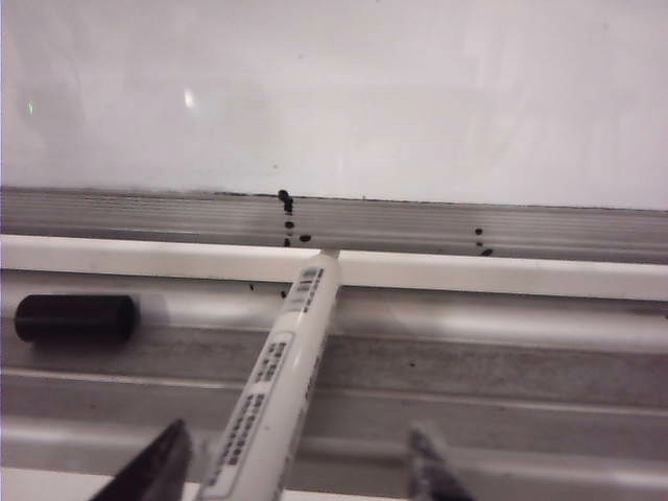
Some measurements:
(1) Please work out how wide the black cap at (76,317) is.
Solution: Roughly 0.013 meters.
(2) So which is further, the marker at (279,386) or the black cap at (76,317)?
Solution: The black cap.
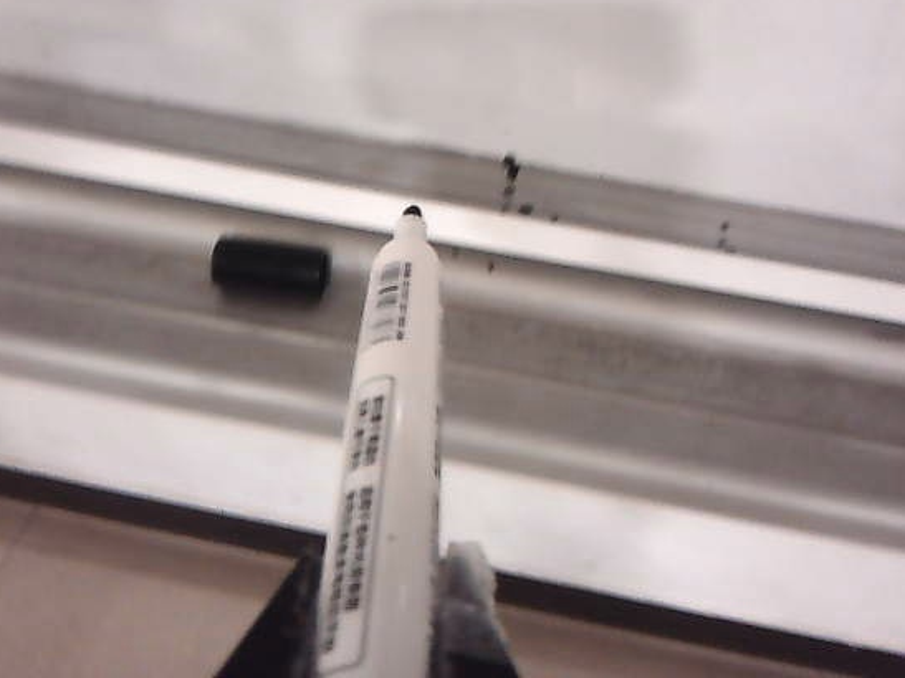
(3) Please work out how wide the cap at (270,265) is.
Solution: Roughly 0.019 meters.
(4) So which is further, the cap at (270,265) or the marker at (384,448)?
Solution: The cap.
